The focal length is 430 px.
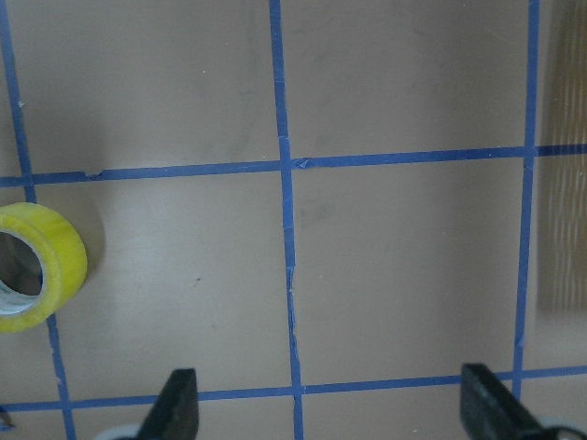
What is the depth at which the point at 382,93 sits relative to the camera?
0.41 m

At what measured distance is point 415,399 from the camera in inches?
18.56

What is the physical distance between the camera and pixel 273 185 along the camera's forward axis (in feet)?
1.38

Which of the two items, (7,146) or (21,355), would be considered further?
(21,355)

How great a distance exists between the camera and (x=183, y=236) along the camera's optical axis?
427mm

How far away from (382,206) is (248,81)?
0.17 metres

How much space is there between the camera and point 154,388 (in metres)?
0.46

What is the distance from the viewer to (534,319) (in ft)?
1.50

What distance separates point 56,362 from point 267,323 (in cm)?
22.3

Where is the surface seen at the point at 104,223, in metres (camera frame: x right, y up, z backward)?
(-0.184, -0.003, -0.423)

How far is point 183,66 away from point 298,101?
0.11 metres

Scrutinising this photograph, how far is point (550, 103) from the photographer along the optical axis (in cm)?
41.3

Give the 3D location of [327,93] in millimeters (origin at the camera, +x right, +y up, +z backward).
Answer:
(31, 118, -404)

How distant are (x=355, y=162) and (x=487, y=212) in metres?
0.14

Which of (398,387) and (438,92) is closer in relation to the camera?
(438,92)

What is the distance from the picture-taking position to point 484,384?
0.13 meters

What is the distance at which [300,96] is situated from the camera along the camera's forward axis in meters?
0.40

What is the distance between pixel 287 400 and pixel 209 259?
0.578 feet

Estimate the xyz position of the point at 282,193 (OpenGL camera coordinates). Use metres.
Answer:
(-0.011, 0.026, -0.422)

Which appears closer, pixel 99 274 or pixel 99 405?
pixel 99 274

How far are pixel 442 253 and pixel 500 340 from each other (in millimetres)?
120
